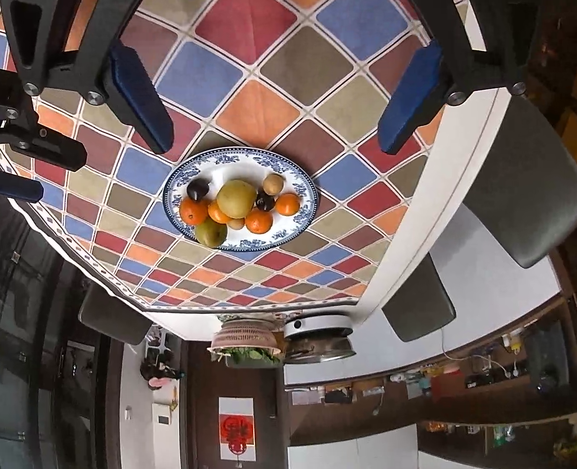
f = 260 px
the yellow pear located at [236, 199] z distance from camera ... 29.9 cm
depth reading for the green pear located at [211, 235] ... 35.4 cm
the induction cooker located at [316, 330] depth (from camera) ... 78.9 cm
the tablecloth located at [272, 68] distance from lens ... 20.7 cm
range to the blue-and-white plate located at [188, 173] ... 29.3 cm
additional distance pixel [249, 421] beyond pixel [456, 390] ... 50.2 cm
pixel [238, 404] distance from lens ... 198.3 cm
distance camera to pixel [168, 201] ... 32.7 cm
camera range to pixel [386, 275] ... 62.6 cm
